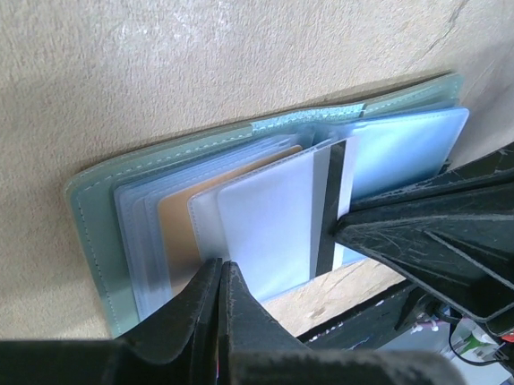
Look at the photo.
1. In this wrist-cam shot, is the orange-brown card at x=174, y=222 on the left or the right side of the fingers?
Left.
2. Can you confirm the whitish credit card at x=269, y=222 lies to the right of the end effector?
Yes.
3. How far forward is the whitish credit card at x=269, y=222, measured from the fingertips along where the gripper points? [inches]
0.5 inches.
